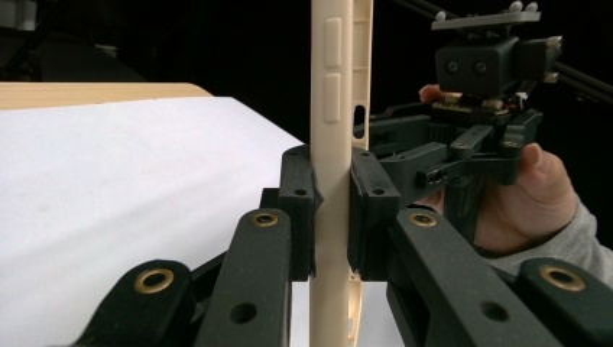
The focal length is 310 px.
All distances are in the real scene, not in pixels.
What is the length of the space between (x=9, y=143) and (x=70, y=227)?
0.116 metres

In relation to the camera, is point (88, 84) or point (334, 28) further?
point (88, 84)

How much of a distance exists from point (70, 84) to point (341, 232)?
508 millimetres

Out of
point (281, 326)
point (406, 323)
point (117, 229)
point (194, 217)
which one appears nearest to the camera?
point (281, 326)

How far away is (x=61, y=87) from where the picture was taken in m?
0.426

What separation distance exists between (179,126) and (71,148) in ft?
0.492

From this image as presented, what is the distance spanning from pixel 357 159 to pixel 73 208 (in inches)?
10.15

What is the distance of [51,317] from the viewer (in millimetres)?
186

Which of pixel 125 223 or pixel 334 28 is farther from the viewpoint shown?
pixel 125 223

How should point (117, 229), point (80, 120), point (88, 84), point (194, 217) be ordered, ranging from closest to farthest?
point (117, 229)
point (194, 217)
point (80, 120)
point (88, 84)

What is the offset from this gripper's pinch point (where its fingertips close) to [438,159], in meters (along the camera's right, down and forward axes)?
(0.059, -0.009, 0.052)

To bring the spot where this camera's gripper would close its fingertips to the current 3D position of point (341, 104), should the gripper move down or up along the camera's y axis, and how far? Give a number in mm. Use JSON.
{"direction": "up", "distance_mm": 23}

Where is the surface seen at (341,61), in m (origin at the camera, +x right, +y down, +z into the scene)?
(0.011, -0.033, 0.093)

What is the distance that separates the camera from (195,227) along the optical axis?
29.7 cm

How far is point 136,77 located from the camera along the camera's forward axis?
100.1cm

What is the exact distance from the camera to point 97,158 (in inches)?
12.38

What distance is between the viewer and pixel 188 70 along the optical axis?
1.179 m

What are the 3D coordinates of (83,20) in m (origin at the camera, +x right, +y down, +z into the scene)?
(-0.734, -0.503, 1.023)

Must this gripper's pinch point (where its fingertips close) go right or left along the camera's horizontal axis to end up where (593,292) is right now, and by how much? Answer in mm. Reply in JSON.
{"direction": "right", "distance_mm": 42}

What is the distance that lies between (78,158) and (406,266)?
1.114 ft

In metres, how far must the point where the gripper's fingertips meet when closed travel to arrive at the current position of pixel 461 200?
0.128

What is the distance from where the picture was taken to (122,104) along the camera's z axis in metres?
0.420

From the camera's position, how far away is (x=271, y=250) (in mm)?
65

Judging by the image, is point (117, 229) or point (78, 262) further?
point (117, 229)

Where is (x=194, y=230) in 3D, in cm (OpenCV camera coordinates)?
(-10.5, 5.3, 29.4)

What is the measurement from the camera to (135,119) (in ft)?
1.322

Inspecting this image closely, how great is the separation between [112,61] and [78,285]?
1047 millimetres
